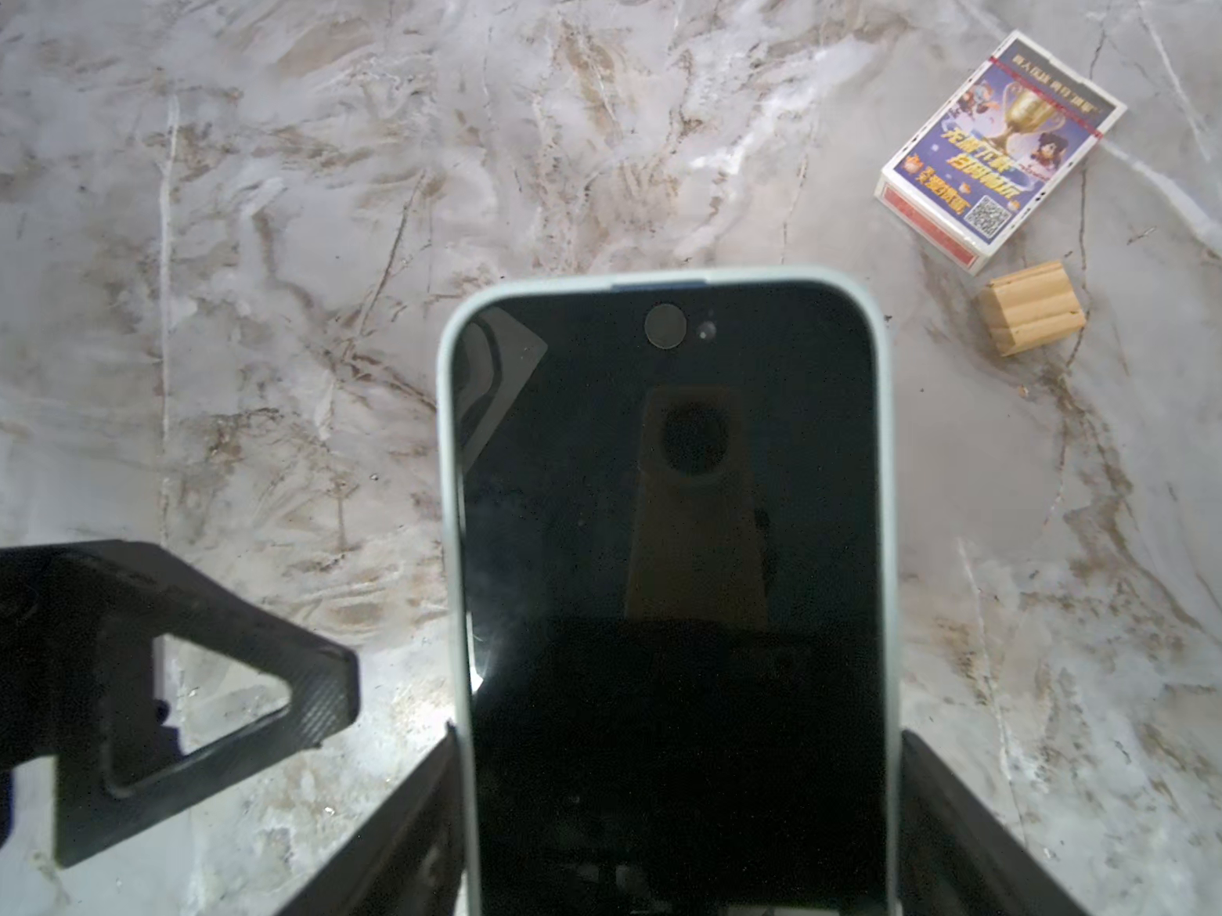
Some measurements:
sensor-to-black phone distance (inches): 3
required jaw opening for the playing-card box (inches): 2
farther one between the small wooden block and the pale grey-green phone case: small wooden block
